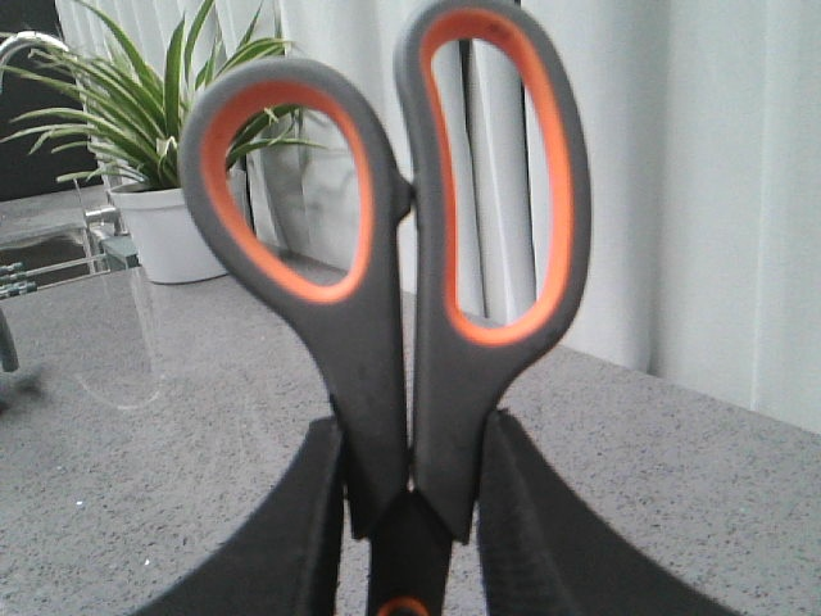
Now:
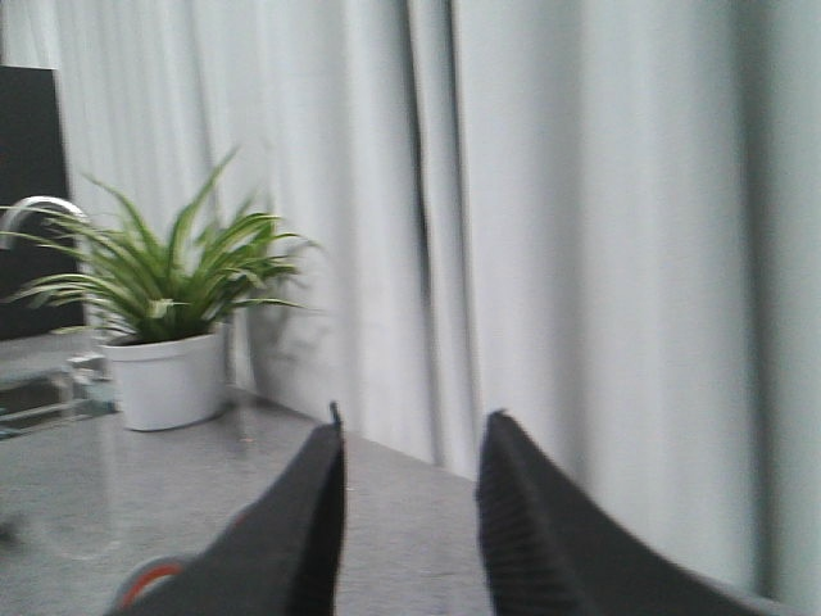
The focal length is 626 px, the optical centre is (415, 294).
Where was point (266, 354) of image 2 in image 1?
[288, 204]
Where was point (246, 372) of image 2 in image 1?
[268, 224]
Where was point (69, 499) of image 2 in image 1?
[98, 352]
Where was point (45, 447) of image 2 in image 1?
[68, 301]
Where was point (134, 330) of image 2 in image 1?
[142, 177]
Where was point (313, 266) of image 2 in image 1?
hidden
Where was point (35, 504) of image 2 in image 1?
[63, 358]
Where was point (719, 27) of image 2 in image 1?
out of view
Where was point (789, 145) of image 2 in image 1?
out of view
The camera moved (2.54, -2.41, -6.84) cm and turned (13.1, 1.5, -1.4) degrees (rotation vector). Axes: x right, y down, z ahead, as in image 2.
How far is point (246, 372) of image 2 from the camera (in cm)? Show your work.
Match in image 1: (268, 224)
Lens distortion: small
Corrected for the turn = (268, 224) rotated by (-13.1, -1.5, 1.4) degrees = (251, 364)
Shift in y = 364 - 372 = -8 px, too small to triangulate
Depth by eye ≈ 108.1 cm
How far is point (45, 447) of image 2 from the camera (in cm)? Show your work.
Match in image 1: (68, 301)
Lens distortion: small
Corrected for the turn = (68, 301) rotated by (-13.1, -1.5, 1.4) degrees = (34, 439)
Shift in x = 34 - 45 = -11 px
Pixels from centre = 34 - 415 = -381 px
Depth = (focal length × move right - pixels from centre × move ahead) / shift = (626 × 2.54 - (-381) × (-6.84)) / (-11) = (1590.04 - 2606.04) / (-11) = -1016 / (-11) = 92.4 cm
